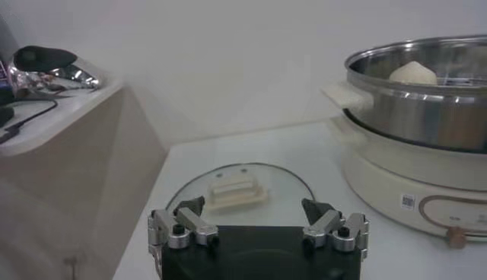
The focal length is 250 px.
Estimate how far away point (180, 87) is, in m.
0.663
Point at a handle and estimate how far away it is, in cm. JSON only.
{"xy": [348, 97], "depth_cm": 34.1}
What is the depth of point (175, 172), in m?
0.594
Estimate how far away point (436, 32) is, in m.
0.615
